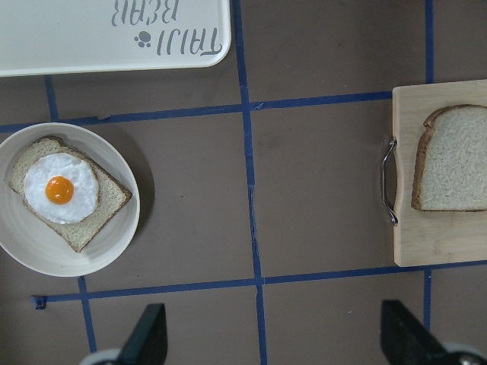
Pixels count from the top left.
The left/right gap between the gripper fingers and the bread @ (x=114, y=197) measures 7.1 inches to the left.
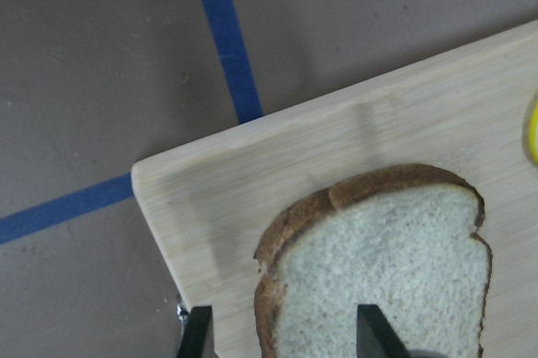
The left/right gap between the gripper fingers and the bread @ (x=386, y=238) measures 1.6 inches to the right.
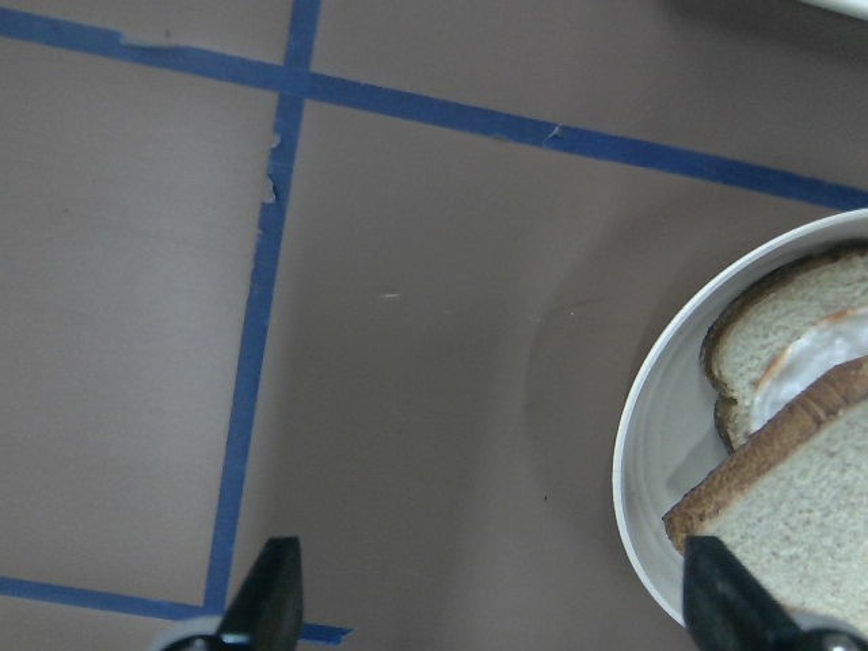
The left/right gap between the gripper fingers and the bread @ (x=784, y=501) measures 4.7 inches to the right.
